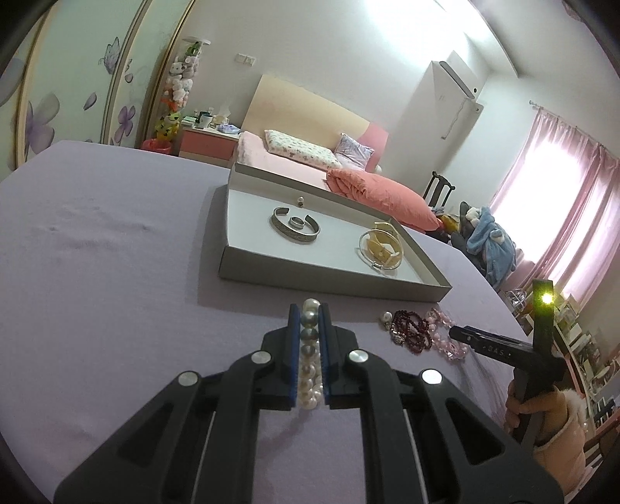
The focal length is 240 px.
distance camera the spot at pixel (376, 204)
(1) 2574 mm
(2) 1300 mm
2
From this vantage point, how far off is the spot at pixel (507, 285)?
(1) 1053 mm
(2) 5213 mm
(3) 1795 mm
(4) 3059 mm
3
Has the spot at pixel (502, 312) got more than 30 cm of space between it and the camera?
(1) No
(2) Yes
2
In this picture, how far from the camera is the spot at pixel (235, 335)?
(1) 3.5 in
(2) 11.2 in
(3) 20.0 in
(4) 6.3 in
4
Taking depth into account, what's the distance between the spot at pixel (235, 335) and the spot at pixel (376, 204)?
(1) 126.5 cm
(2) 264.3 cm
1
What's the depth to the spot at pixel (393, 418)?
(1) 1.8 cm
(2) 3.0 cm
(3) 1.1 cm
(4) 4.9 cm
4
